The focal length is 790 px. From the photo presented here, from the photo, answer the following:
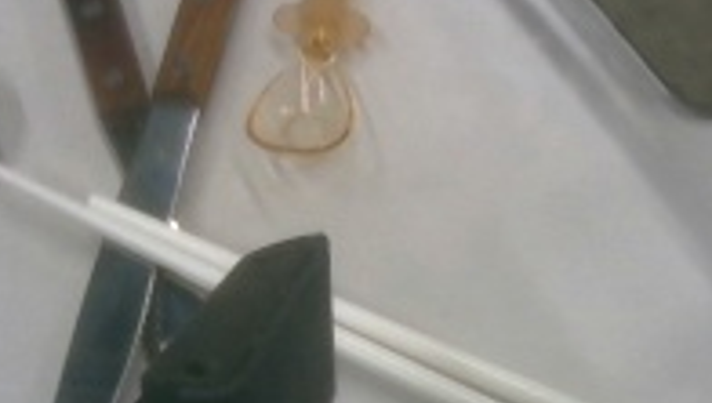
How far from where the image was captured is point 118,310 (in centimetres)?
19.0

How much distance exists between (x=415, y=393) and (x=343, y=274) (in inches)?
1.42

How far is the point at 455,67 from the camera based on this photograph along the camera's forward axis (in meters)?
0.231

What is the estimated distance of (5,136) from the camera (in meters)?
0.229

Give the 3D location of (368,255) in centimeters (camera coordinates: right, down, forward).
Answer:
(0.4, 1.4, 20.2)

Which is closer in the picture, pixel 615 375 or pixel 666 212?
pixel 615 375

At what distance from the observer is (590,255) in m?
0.196

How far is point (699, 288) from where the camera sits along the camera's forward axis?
0.189 meters

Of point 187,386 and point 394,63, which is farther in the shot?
point 394,63

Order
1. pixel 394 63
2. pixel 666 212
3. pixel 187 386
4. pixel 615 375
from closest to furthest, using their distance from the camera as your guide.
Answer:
pixel 187 386, pixel 615 375, pixel 666 212, pixel 394 63

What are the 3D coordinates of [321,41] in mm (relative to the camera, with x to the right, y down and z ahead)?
(-9, -45, 229)

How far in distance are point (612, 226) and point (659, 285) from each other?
20mm

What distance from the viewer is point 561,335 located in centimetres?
18.6

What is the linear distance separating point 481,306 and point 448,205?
3.0 cm

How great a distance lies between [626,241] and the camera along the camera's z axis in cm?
19.7

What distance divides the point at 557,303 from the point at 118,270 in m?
0.105

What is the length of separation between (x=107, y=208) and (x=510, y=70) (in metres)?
0.115

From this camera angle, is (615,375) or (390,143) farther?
(390,143)

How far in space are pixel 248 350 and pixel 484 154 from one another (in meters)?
0.149

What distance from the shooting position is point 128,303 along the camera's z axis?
191 millimetres

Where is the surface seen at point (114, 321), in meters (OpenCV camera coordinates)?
(-0.054, 0.028, 0.189)

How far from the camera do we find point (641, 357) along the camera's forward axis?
0.594 feet

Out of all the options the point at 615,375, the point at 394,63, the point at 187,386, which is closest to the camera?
the point at 187,386
